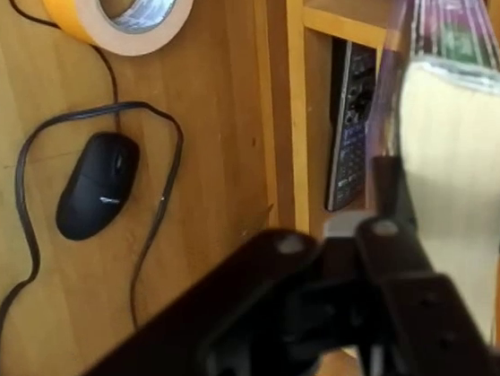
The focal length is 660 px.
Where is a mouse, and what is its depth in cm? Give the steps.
Position in the image: (98, 188)
Opposite edges: (74, 239), (123, 136)
Apparent span = sqrt((123 - 74)**2 + (239 - 136)**2) = 114 px
Physical span ~ 10.5 cm
Distance from the camera = focal length * physical span / apparent span = 660 * 10.5 / 114 = 60.8 cm
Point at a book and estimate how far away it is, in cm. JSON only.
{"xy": [444, 105], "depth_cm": 15.3}
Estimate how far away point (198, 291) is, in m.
0.107
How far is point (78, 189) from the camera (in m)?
0.587
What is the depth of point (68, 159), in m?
0.589
